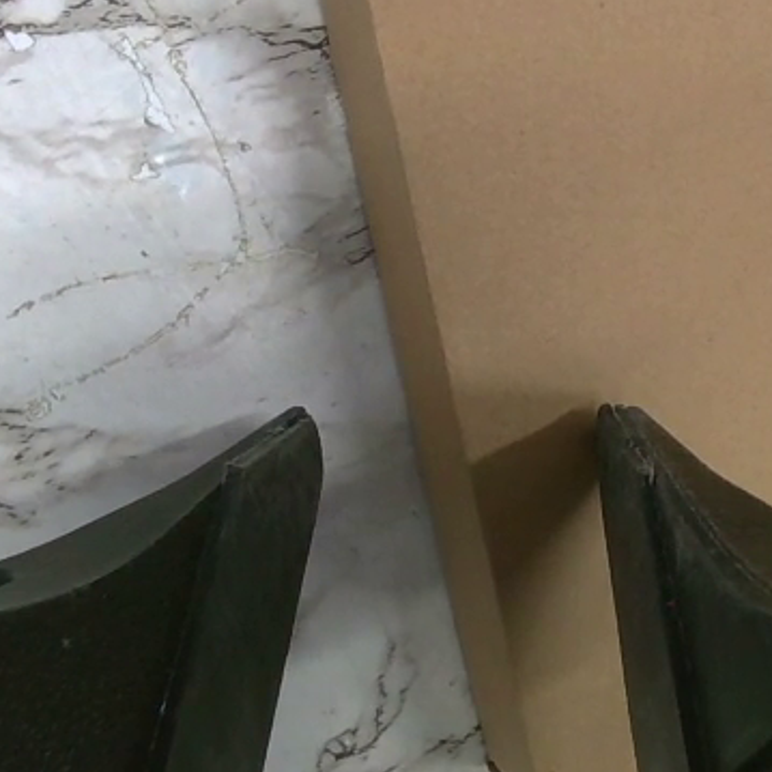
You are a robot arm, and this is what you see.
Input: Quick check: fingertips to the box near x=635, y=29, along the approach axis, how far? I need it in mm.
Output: about 54 millimetres
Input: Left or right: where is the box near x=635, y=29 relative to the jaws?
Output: right
